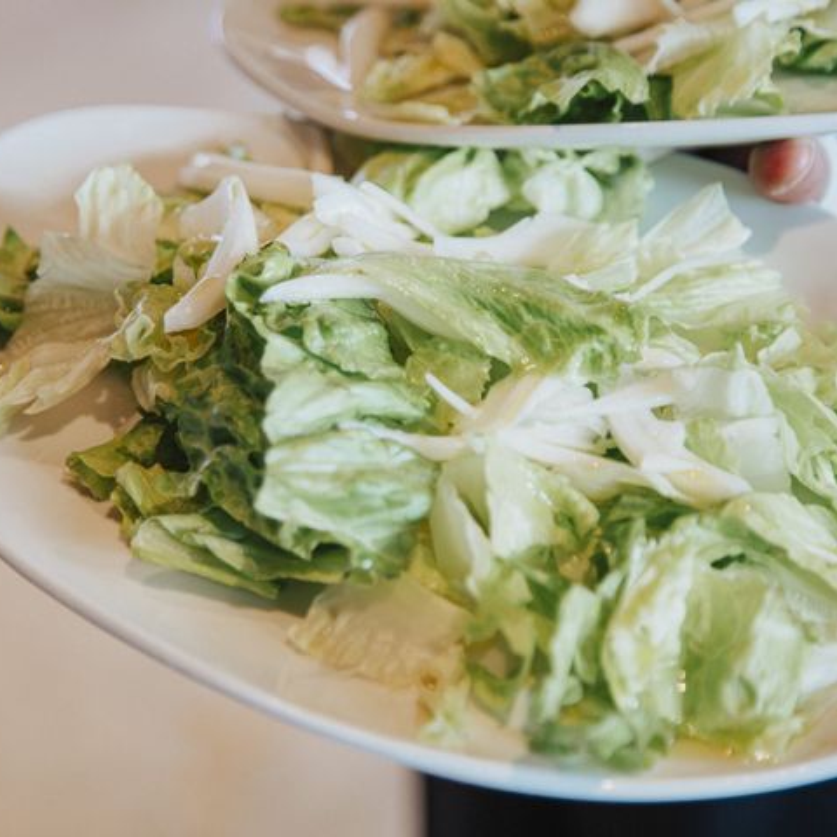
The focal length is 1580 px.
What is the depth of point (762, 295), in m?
0.464
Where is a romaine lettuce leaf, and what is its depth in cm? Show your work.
Pixel: (483, 307)
Edge pixels: (274, 286), (637, 342)
Size in pixels = √((637 - 274)² + (342 - 286)²) = 367 px
Real size ≈ 9.5 cm
Depth = focal length · real size / size in pixels = 1580 · 9.5 / 367 = 40.9 cm
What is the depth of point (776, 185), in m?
0.510
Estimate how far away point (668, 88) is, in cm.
50.1
